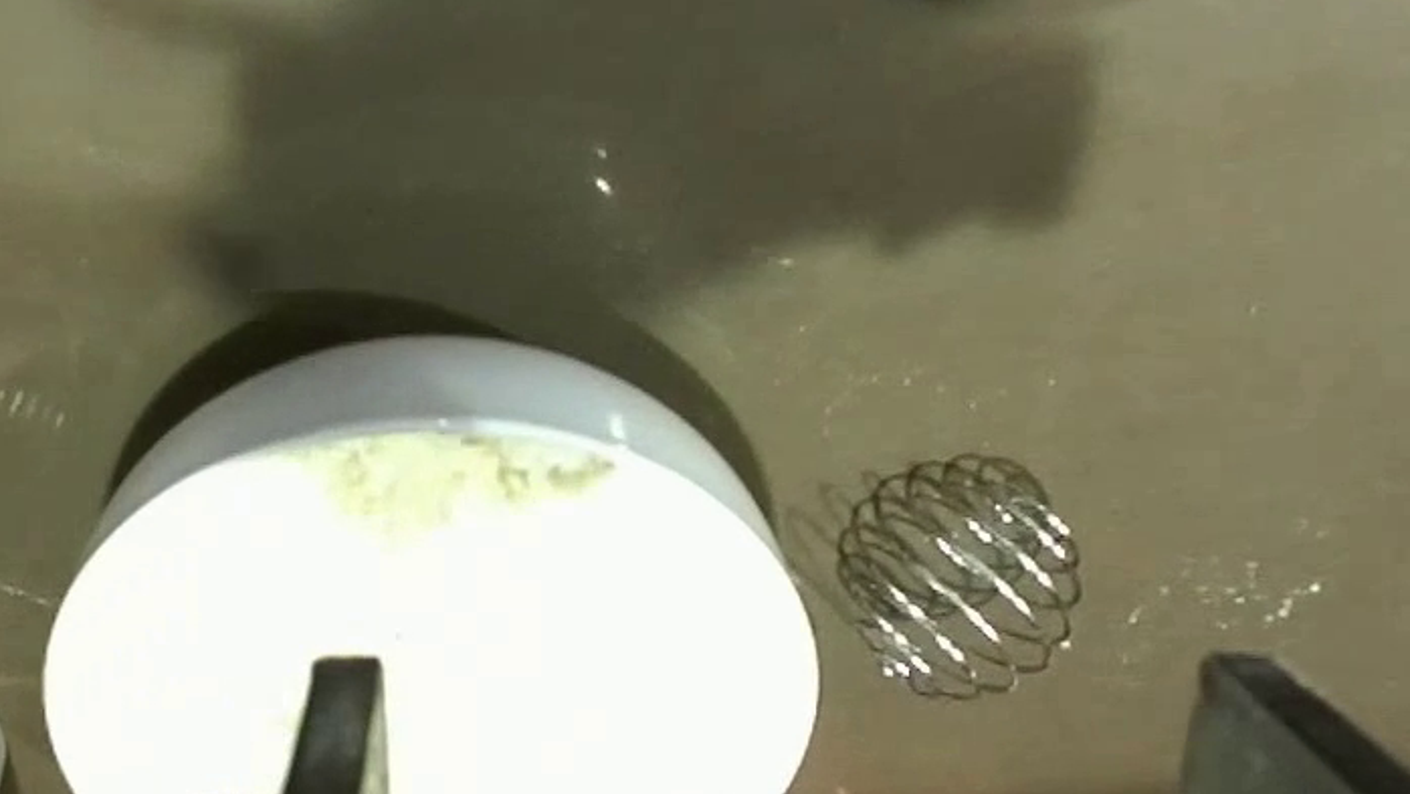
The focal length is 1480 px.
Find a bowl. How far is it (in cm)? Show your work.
Location: (548, 685)
Edges: (86, 549), (816, 701)
Span in pixels = sqrt((816 - 86)^2 + (701 - 549)^2) = 746 px
Physical span ≈ 15.3 cm
Distance = focal length * physical span / span in pixels = 1480 * 15.3 / 746 = 30.4 cm
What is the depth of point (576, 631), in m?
0.30
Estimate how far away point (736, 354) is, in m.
0.34
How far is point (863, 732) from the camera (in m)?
0.43
